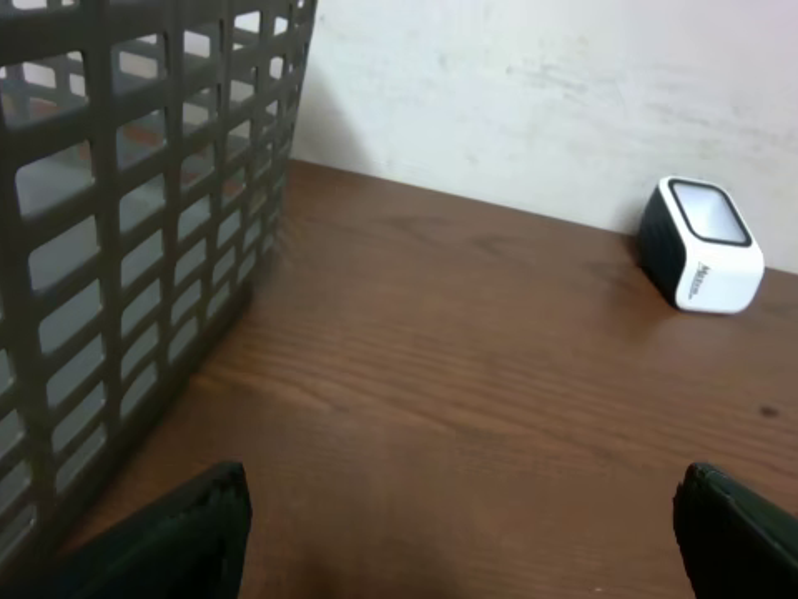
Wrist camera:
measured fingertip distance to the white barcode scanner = 446 millimetres
